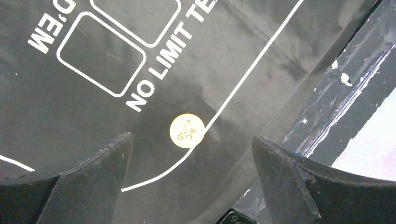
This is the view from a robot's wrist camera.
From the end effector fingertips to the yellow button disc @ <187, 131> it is 6 in.
